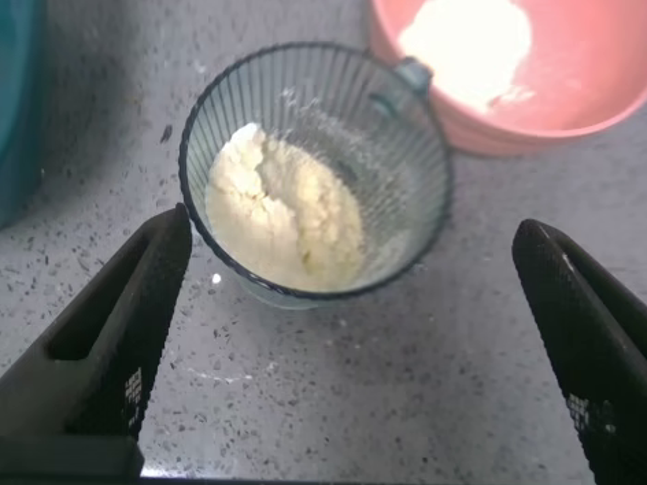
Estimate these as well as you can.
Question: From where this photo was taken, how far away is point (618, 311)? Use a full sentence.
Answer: The image puts point (618, 311) at a depth of 3.4 inches.

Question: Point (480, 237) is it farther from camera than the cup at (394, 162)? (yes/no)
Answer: yes

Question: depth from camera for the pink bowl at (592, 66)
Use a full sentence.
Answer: The depth of the pink bowl at (592, 66) is 9.5 inches.

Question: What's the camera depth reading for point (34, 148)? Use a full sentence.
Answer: Along the camera's viewing axis, point (34, 148) is 7.7 inches out.

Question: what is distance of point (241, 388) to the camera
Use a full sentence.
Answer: Along the camera's viewing axis, point (241, 388) is 8.6 inches out.

